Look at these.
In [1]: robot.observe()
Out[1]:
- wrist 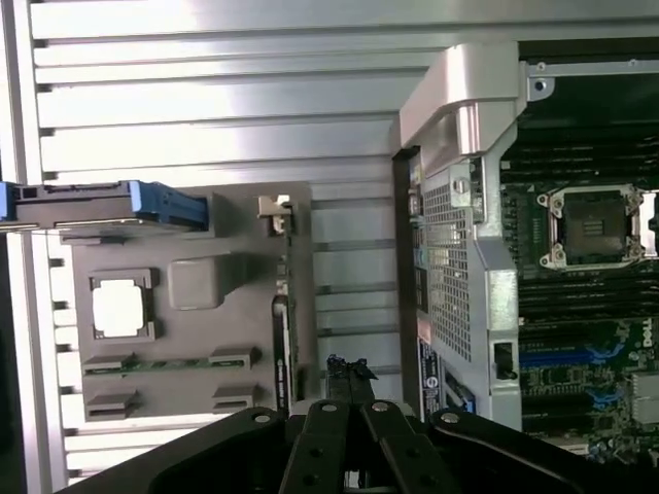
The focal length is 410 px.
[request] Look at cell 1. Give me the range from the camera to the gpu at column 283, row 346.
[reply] The gpu at column 283, row 346 sits 30.0cm from the camera.
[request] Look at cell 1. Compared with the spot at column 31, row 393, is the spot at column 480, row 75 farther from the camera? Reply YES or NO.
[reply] NO
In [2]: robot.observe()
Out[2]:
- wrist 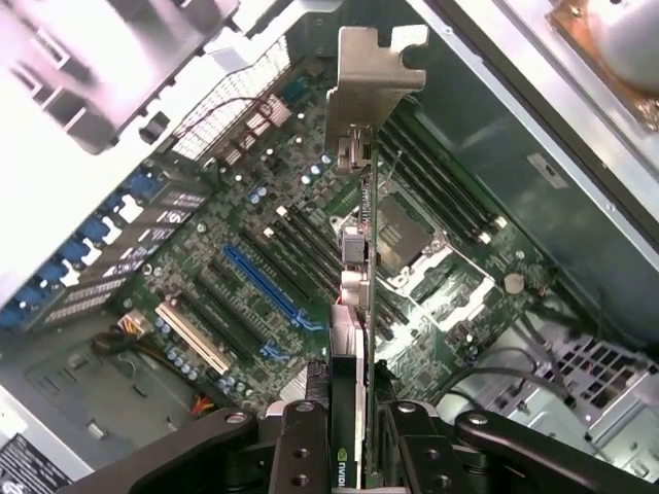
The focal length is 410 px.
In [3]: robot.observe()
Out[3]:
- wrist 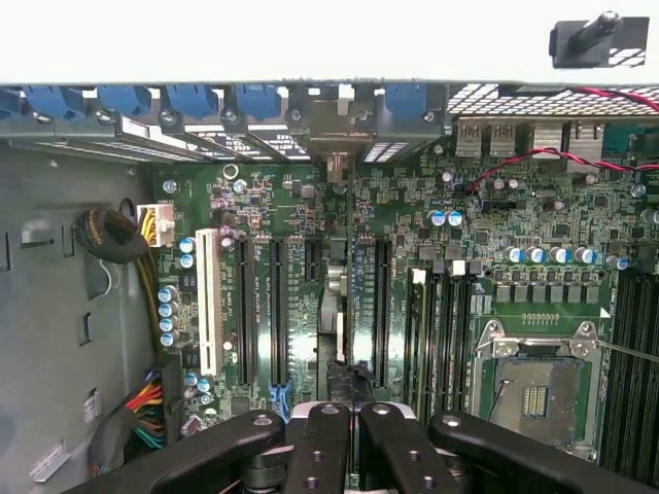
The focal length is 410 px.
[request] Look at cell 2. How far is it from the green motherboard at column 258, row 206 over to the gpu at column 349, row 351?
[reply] In the real scene, the green motherboard at column 258, row 206 and the gpu at column 349, row 351 are separated by 26.3cm, point to point.
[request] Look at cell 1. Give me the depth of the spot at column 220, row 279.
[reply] The camera's distance to the spot at column 220, row 279 comes out to 23.9cm.
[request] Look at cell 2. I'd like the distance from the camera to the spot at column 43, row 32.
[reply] The z-distance from the camera to the spot at column 43, row 32 is 37.9cm.
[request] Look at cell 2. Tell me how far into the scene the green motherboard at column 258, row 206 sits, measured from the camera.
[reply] The green motherboard at column 258, row 206 appears at a camera distance of 37.6cm.
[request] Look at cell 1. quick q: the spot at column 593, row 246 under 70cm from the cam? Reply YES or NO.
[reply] YES
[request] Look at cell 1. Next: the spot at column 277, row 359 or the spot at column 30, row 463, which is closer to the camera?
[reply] Between the spot at column 277, row 359 and the spot at column 30, row 463, the one that comes first in depth is the spot at column 277, row 359.
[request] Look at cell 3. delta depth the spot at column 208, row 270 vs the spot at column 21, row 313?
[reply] Measured from the camera, the spot at column 208, row 270 sits behind the spot at column 21, row 313 by 7.9cm.
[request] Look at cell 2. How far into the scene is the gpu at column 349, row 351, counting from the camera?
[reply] The gpu at column 349, row 351 sits 13.4cm from the camera.
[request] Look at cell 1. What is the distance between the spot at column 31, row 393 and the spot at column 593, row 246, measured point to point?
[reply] The distance separating the spot at column 31, row 393 and the spot at column 593, row 246 is roughly 53.8cm.
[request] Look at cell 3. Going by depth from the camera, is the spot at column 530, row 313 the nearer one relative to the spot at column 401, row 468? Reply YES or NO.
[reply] NO
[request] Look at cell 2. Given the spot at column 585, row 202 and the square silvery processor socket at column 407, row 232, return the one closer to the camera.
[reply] Of the spot at column 585, row 202 and the square silvery processor socket at column 407, row 232, the lower depth value goes to the spot at column 585, row 202.
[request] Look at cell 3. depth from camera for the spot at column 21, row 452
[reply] The depth of the spot at column 21, row 452 is 15.3cm.
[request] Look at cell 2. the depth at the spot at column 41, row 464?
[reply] The photo places the spot at column 41, row 464 at a depth of 24.0cm.
